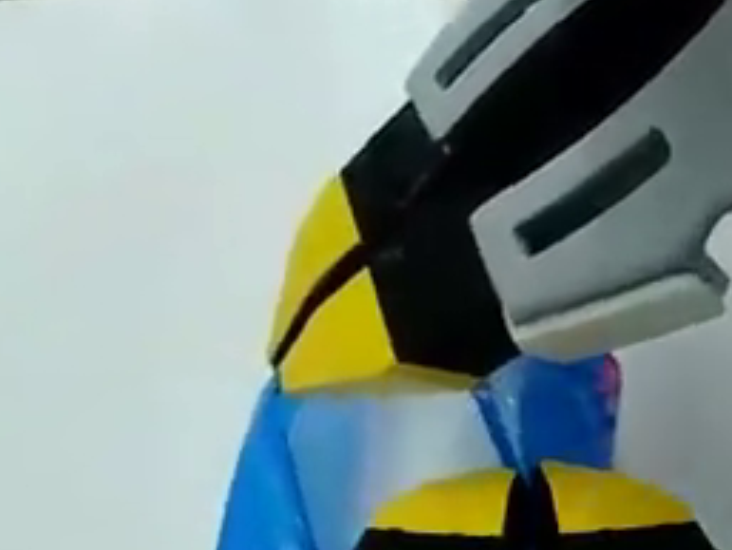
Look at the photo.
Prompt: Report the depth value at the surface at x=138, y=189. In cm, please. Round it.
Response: It's 30 cm away.

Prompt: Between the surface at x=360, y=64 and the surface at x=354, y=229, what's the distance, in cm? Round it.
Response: Roughly 27 cm in a straight line.

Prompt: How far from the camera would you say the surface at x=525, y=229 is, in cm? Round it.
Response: It's about 9 cm away.

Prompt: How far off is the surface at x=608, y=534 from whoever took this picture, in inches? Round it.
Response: The camera is 3 in from the surface at x=608, y=534.

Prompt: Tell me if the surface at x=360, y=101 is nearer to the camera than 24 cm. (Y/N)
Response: N

